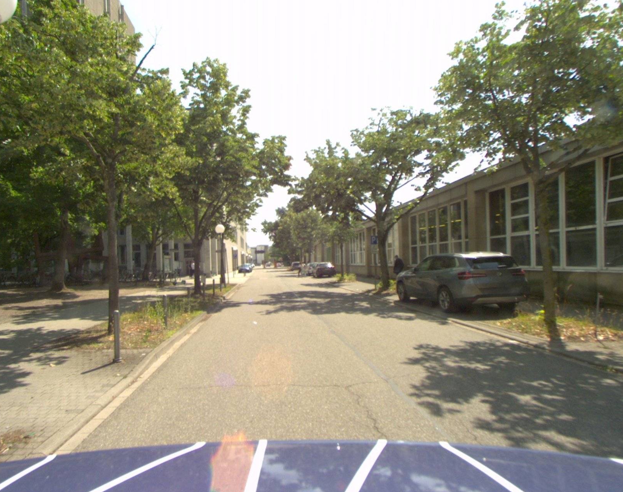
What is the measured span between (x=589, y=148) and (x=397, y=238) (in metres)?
20.2

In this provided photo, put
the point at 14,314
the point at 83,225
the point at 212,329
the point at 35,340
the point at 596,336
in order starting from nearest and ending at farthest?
the point at 35,340, the point at 596,336, the point at 212,329, the point at 14,314, the point at 83,225

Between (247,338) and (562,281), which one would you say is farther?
(562,281)

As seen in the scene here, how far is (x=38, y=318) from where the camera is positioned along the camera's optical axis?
9.60 meters

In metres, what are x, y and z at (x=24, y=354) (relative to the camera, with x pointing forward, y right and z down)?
(5.61, -5.20, 1.96)

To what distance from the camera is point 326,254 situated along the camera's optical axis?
174ft

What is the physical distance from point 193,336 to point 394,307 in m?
7.39

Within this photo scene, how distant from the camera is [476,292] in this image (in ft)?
30.9

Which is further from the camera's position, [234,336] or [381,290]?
[381,290]

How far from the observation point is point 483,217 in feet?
50.3

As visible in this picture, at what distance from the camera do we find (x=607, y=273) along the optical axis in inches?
413

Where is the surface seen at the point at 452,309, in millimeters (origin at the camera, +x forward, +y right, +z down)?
(9923, 3626, 1725)

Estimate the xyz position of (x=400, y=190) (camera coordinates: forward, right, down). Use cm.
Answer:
(1556, 352, -227)

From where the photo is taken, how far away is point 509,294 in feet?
31.3

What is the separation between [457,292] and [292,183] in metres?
9.83

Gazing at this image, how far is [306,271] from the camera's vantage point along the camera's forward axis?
37229mm

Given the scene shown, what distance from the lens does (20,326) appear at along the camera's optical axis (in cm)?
806

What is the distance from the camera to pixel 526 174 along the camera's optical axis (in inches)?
312

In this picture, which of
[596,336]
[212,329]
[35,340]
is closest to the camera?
[35,340]

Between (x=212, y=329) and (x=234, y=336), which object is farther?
(x=212, y=329)

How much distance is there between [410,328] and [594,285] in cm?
555

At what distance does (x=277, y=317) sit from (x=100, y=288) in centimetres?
1741

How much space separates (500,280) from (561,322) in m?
1.57
